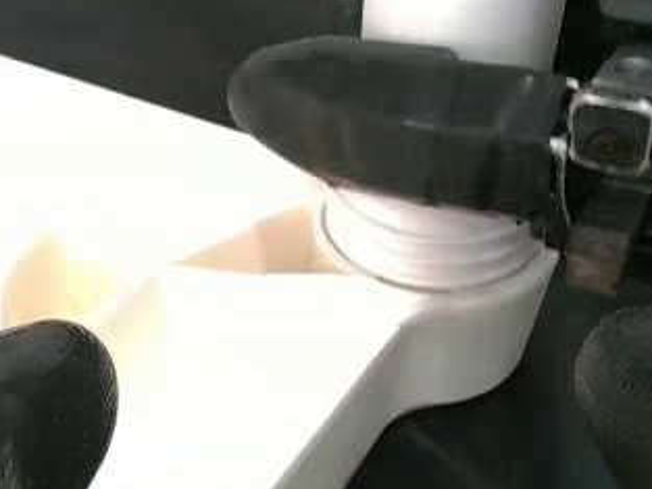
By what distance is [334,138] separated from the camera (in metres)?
0.15

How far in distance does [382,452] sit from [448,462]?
0.055ft

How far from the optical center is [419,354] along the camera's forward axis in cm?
19.5

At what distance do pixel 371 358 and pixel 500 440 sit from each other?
0.190 ft

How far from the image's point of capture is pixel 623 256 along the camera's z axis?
0.13 meters

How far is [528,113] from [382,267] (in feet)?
0.21

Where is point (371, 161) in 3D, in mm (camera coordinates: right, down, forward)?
(8, -14, 148)

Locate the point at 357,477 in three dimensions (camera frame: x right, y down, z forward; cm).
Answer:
(0.8, 5.8, 20.6)

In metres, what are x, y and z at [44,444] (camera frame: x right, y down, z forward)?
(-0.027, 0.019, 0.078)

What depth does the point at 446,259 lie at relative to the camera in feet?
0.60

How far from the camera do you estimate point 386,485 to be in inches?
8.10

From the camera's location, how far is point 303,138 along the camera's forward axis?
15.4 centimetres

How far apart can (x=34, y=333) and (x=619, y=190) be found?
0.09 meters

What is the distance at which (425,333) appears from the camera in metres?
0.19

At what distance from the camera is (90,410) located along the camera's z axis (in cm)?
9.1

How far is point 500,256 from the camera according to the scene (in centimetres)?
18.7
